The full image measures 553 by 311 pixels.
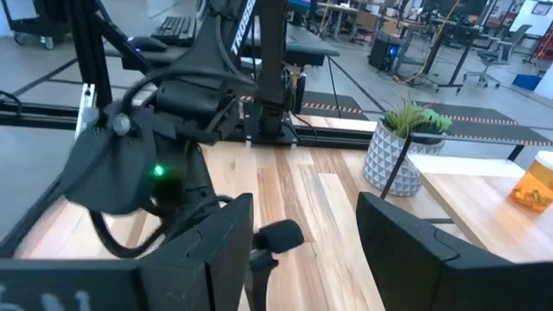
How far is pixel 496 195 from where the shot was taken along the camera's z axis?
0.370 metres

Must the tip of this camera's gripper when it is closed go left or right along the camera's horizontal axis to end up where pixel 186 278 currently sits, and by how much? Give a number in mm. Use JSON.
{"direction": "left", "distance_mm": 29}

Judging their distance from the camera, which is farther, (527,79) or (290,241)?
(527,79)

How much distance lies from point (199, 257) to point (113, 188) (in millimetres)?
162

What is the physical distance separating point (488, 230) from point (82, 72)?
0.708 m

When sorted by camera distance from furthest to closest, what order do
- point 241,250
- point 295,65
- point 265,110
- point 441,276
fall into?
point 295,65
point 265,110
point 241,250
point 441,276

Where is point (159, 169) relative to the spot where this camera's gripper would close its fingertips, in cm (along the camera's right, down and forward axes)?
(-10.3, -0.8, 10.2)

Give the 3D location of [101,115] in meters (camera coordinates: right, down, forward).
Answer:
(-0.130, -0.029, 0.201)

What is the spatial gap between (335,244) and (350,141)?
344mm

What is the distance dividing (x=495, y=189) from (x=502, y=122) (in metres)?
4.070

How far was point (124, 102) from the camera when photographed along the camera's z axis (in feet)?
0.667

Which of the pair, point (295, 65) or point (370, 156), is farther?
point (295, 65)

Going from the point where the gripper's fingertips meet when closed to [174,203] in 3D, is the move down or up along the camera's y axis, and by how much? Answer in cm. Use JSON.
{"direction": "down", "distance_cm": 2.4}

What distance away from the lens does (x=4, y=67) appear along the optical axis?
9.007 ft

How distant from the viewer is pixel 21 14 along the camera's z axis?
3.343 meters

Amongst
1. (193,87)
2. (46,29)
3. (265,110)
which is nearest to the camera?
(193,87)

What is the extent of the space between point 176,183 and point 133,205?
0.048 m

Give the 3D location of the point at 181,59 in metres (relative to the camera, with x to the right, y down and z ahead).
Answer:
(-0.100, -0.096, 0.279)

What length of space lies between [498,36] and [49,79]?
21.268ft

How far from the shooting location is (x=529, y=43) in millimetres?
4999

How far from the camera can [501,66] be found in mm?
5045

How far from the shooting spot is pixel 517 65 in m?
5.054

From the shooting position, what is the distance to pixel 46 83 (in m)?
2.620

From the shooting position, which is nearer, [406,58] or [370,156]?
[370,156]

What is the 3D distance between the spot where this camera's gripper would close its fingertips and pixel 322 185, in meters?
0.475

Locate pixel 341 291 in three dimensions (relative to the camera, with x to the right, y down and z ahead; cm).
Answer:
(8.1, 18.5, 38.1)

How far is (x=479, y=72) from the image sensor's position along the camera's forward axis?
4.945 m
